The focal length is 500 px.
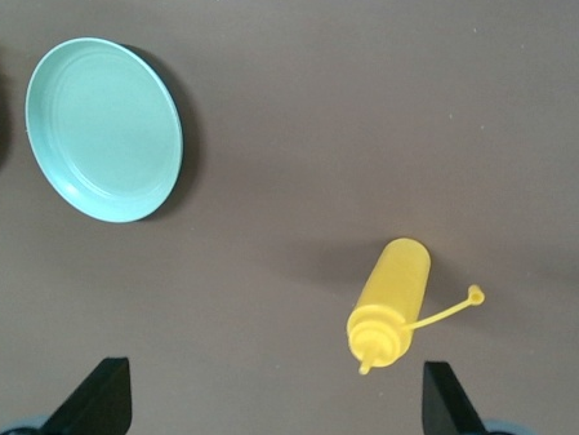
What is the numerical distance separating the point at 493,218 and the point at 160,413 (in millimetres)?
505

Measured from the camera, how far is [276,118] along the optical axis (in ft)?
1.594

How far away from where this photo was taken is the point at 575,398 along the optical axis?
1.552 ft

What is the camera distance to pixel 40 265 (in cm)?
67.5

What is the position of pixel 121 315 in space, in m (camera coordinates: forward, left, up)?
(0.652, 0.213, -0.124)

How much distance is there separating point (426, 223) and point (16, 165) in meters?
0.502

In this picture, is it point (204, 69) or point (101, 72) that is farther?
point (101, 72)

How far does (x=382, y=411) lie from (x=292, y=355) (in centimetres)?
11.7

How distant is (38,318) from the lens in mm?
711

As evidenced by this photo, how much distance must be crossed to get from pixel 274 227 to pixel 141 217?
0.486ft

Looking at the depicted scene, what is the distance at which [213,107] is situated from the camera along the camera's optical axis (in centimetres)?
50.6

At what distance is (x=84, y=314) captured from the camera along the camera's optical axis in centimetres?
67.6

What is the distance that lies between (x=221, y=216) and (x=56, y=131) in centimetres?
21.9

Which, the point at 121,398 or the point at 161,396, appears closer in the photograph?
the point at 121,398

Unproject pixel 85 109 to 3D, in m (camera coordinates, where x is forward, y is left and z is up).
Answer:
(0.556, 0.225, 0.120)

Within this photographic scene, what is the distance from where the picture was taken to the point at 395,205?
47.3 cm

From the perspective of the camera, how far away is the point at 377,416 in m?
0.564

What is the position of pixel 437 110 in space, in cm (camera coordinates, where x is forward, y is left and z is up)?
(42.9, -13.1, 9.4)

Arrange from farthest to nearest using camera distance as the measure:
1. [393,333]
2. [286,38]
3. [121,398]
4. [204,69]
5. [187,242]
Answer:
[187,242], [204,69], [286,38], [393,333], [121,398]

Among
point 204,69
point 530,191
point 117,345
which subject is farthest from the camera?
point 117,345

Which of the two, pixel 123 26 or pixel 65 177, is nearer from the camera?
pixel 123 26

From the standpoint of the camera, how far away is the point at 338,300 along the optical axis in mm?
531

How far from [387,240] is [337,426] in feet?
0.807
